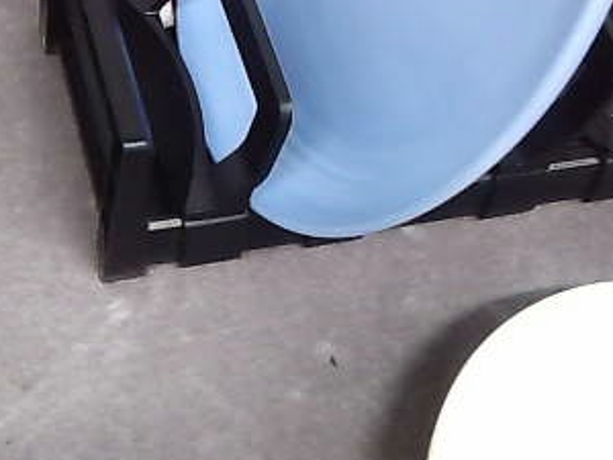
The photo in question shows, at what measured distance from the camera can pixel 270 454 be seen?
1.030 ft

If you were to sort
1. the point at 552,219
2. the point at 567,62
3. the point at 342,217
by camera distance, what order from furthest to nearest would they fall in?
1. the point at 552,219
2. the point at 342,217
3. the point at 567,62

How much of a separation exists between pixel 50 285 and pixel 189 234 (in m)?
0.053

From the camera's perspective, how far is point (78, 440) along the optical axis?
298 millimetres

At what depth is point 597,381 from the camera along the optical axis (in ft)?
1.189

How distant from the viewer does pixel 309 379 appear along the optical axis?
333mm

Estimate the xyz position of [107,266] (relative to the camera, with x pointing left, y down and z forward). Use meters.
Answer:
(0.071, 0.013, 0.325)

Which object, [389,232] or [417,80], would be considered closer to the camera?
[417,80]

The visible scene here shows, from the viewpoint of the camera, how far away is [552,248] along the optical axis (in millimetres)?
395

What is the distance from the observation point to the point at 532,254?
390 millimetres

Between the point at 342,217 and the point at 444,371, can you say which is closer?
the point at 342,217

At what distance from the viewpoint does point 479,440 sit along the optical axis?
13.03 inches

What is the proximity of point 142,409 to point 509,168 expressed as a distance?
0.172 metres

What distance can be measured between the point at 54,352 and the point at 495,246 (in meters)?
0.183

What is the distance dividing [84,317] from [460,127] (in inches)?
5.63

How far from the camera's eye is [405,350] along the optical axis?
0.351 metres

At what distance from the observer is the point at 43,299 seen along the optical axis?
0.321 meters

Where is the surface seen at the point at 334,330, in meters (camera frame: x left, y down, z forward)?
(-0.010, 0.037, 0.347)

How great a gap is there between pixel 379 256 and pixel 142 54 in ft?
0.395

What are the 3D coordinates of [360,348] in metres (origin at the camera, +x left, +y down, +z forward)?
(-0.020, 0.044, 0.346)

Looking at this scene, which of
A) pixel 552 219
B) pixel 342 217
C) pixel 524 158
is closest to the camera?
pixel 342 217

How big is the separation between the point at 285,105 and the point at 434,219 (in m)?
0.112

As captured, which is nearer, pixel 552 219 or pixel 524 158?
pixel 524 158
